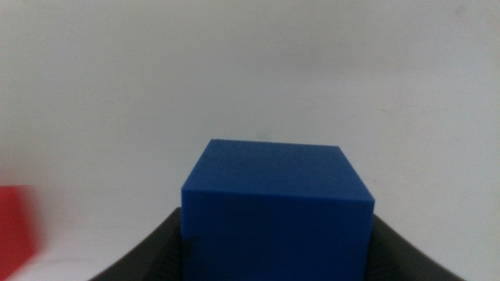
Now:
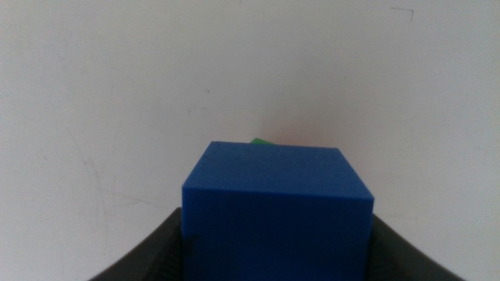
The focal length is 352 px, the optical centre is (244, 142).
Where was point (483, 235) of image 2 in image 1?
hidden
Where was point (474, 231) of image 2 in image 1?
hidden
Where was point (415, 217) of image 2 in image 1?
[143, 213]
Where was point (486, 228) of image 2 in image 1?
hidden
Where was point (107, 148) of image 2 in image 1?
out of view
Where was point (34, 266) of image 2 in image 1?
out of view
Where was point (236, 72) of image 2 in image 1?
out of view
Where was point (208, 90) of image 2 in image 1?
out of view
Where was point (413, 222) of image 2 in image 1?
[143, 218]
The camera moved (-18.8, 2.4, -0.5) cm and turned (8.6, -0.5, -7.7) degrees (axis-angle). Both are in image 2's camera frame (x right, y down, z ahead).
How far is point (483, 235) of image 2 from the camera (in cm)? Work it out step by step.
Match in image 1: hidden, so can't triangulate
Estimated depth ≈ 23.5 cm
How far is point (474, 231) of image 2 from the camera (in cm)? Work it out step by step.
Match in image 1: hidden, so can't triangulate
Estimated depth ≈ 23.5 cm
